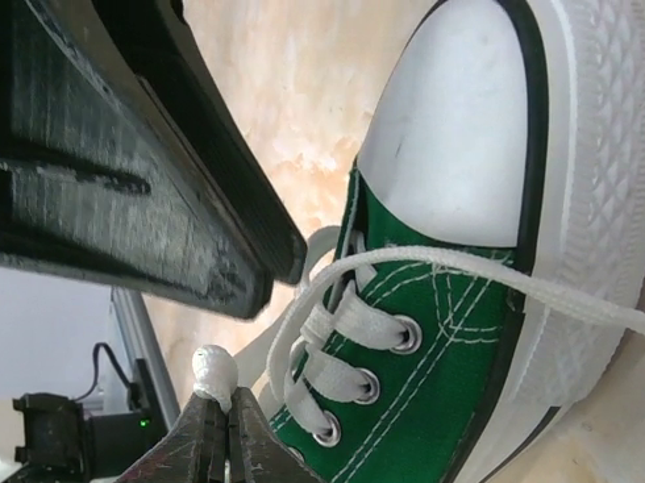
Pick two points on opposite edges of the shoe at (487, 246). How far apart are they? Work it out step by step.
Physical size: about 7.6 cm
Edges: (349, 186), (623, 306)
Apparent size = sqrt((623 - 349)^2 + (306 - 186)^2) = 299 px
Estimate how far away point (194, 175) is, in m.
0.121
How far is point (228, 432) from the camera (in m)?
0.114
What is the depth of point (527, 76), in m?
0.107
